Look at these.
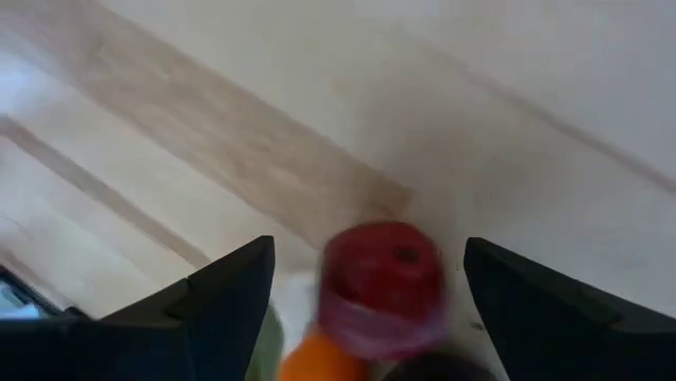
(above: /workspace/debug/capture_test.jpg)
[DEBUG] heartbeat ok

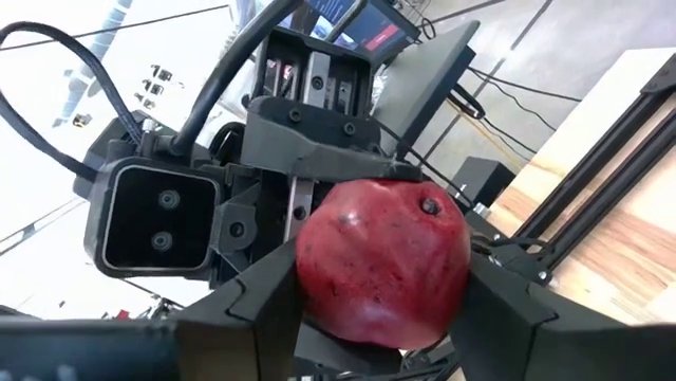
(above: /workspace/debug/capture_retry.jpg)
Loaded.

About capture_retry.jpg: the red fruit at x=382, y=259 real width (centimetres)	4
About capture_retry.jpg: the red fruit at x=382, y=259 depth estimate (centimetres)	8
